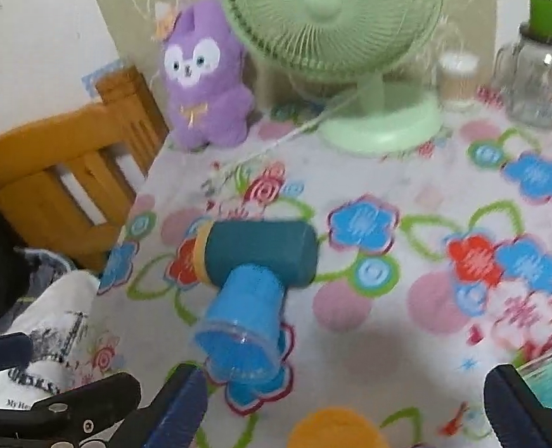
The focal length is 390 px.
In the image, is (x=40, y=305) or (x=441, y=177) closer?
(x=441, y=177)

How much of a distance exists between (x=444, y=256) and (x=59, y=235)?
888 mm

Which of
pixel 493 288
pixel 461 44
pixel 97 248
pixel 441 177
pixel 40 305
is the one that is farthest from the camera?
pixel 97 248

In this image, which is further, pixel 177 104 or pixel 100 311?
pixel 177 104

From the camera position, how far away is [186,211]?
19.76 inches

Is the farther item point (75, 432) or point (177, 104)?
point (177, 104)

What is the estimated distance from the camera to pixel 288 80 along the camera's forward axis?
0.61 m

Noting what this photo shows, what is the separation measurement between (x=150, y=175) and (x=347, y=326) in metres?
0.41

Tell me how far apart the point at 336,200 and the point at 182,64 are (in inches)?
11.66

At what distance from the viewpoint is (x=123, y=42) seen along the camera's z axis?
0.57 metres

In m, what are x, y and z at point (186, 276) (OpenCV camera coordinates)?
(-0.100, 0.056, 0.423)

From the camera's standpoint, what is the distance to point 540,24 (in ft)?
1.15

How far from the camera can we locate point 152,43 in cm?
56.9

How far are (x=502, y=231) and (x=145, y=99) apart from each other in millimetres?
568

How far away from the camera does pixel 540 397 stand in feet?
0.64

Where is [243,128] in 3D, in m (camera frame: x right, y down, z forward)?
(-0.050, -0.141, 0.568)

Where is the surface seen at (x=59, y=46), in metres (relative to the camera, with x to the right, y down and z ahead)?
(-0.398, -0.320, 0.568)

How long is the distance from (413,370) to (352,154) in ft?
0.96

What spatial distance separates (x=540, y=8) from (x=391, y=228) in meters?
0.34

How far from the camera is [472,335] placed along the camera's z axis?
28.6cm

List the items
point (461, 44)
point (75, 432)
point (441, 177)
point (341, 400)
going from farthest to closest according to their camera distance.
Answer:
point (461, 44) > point (441, 177) > point (341, 400) > point (75, 432)

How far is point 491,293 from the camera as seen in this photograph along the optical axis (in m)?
0.31

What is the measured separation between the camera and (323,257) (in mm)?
388
